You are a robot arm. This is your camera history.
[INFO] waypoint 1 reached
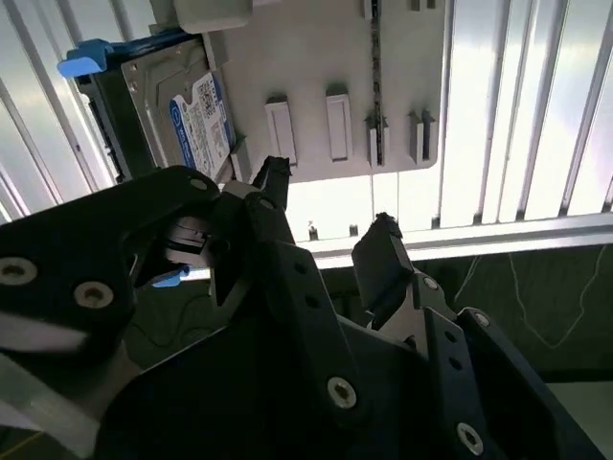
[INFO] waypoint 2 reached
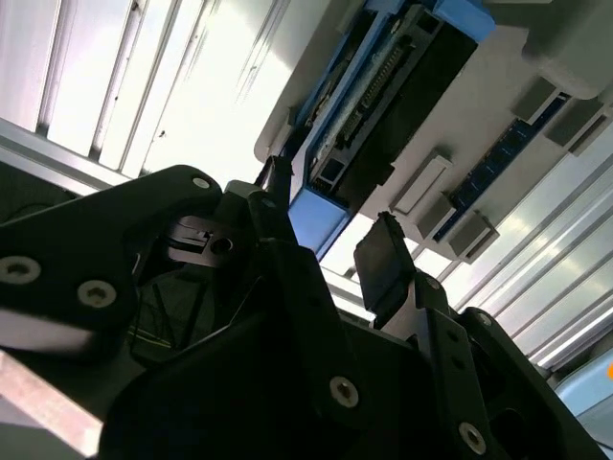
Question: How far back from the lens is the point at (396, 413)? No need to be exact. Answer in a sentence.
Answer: The z-distance from the camera to the point at (396, 413) is 73 millimetres.

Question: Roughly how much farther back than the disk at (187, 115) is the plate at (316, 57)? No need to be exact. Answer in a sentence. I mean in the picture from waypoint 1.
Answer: The additional distance from the camera to the plate at (316, 57), beyond the disk at (187, 115), is 70 millimetres.

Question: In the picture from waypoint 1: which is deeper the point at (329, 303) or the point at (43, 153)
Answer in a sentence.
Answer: Of the point at (329, 303) and the point at (43, 153), the more remote from the camera is the point at (43, 153).

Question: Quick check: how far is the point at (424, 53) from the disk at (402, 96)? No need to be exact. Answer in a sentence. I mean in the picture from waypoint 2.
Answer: The point at (424, 53) and the disk at (402, 96) are 14 millimetres apart.

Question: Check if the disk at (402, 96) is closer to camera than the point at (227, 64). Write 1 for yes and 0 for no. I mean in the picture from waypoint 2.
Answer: 1

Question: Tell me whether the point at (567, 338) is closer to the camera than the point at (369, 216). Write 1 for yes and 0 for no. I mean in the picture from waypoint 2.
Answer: 0

